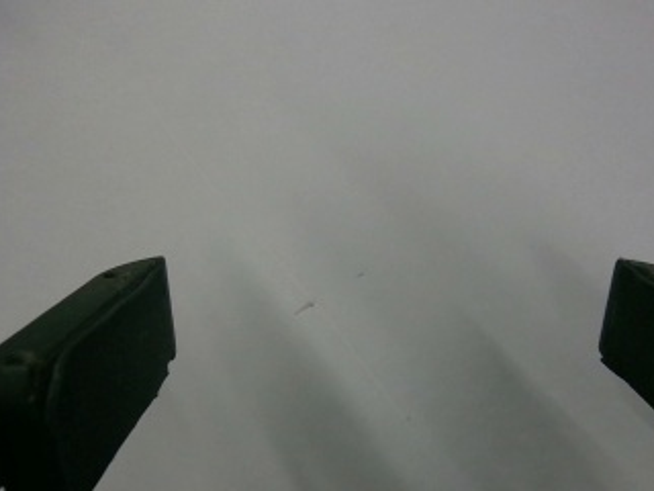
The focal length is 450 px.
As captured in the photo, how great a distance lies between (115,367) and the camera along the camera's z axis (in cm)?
7.0

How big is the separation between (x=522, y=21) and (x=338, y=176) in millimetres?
106

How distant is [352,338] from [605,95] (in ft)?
0.424

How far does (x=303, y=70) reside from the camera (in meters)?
0.180

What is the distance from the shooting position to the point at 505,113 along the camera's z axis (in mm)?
159

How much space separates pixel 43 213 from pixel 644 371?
0.184 m

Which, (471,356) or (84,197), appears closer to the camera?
(471,356)

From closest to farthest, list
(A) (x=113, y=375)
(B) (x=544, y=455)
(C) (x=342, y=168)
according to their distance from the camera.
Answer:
(A) (x=113, y=375)
(B) (x=544, y=455)
(C) (x=342, y=168)

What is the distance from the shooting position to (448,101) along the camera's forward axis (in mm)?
165

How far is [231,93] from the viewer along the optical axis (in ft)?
0.587

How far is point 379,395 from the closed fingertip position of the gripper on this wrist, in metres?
0.037

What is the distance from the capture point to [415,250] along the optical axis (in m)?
0.140

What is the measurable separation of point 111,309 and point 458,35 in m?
0.169

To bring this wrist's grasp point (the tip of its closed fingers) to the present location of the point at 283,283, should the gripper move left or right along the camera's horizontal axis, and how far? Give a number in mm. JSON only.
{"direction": "left", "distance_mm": 28}

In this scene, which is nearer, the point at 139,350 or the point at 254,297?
the point at 139,350

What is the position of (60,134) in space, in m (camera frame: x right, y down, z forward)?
(-0.105, -0.044, 0.179)

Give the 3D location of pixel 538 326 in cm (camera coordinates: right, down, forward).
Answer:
(6.2, 2.3, 12.6)

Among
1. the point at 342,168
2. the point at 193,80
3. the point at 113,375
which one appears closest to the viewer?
the point at 113,375

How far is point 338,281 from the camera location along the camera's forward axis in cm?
13.9

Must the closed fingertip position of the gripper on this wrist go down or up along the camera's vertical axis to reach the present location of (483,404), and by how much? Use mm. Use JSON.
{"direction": "down", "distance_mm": 37}

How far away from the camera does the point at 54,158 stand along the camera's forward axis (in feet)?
0.571

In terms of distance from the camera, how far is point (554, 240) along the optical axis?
0.136 metres

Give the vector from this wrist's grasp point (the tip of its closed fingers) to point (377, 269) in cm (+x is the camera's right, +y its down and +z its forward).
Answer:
(0.1, 0.1, 2.7)

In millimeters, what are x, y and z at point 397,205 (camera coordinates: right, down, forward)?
(24, -13, 148)

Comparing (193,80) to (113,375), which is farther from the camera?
(193,80)

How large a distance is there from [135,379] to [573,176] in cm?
14.2
